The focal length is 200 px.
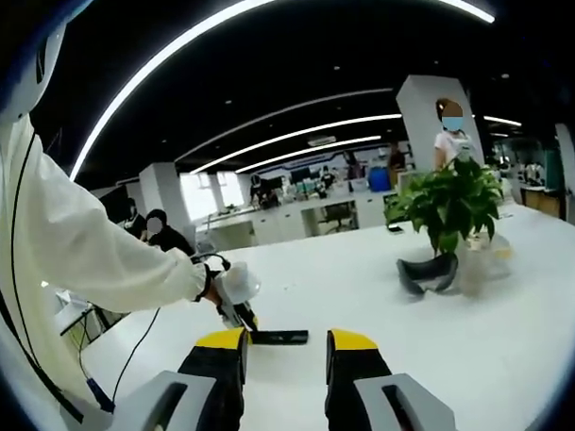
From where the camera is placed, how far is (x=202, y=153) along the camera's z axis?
4042 mm

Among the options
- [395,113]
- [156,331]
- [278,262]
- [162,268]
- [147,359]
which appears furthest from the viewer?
[395,113]

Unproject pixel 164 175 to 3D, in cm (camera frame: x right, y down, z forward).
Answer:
(-249.6, -87.3, 348.2)

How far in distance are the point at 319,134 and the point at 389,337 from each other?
458.0 cm

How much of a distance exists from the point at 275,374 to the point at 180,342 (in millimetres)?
310

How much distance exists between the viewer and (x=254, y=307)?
55.6 cm

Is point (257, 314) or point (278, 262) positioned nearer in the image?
point (257, 314)

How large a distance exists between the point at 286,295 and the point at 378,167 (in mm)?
2720

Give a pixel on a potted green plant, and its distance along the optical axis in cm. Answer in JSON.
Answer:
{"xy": [450, 201], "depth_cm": 36.5}

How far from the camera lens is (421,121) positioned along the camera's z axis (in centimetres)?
205.4

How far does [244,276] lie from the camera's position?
1.148 ft

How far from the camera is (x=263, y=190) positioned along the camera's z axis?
3.883 metres

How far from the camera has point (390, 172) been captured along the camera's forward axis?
257.5 centimetres

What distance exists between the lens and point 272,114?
3209 millimetres

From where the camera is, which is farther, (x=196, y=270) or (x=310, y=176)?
(x=310, y=176)

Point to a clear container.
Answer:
[480, 257]

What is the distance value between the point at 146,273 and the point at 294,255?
74.3 centimetres

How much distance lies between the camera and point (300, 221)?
107.57 inches

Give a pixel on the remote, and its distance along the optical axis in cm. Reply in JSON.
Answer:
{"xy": [279, 338], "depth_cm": 38.4}

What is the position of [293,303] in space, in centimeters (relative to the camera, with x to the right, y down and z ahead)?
(1.7, 25.5, 54.0)
